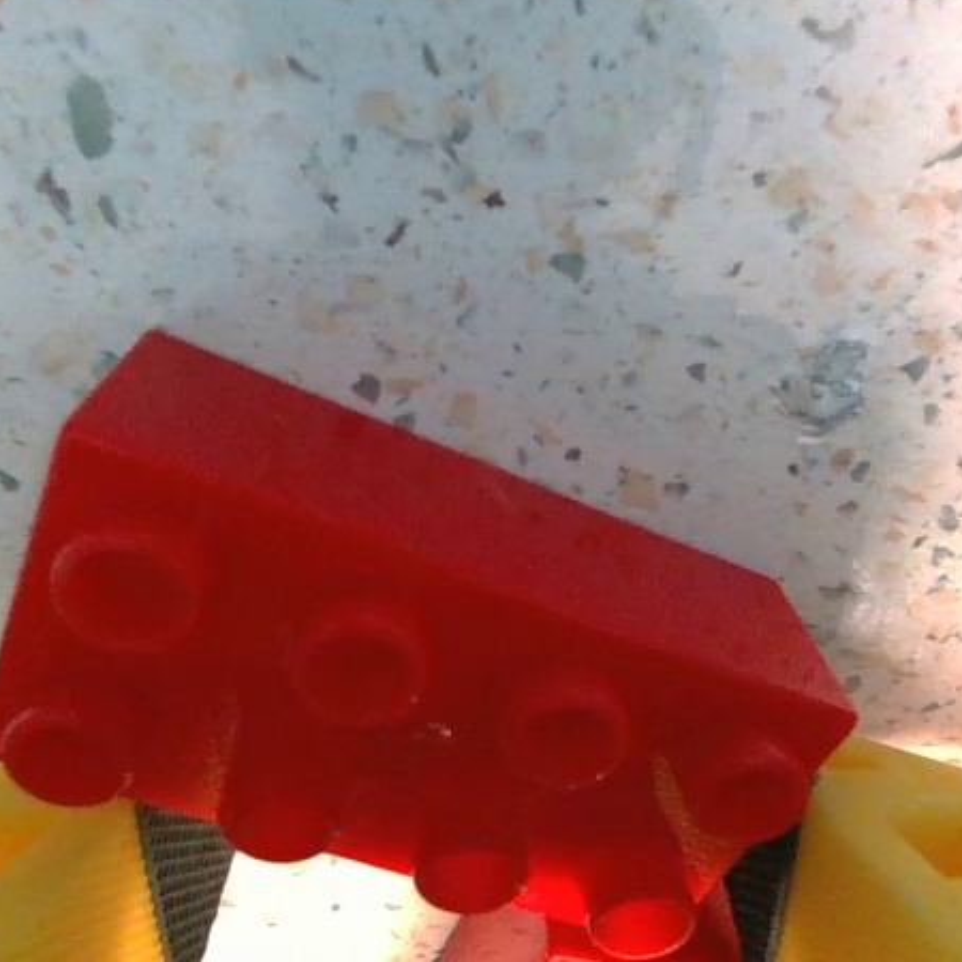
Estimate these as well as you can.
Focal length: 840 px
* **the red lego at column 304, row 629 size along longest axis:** 61 millimeters.
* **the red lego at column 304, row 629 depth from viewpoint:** 57 millimeters.
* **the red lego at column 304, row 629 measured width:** 35 millimeters.
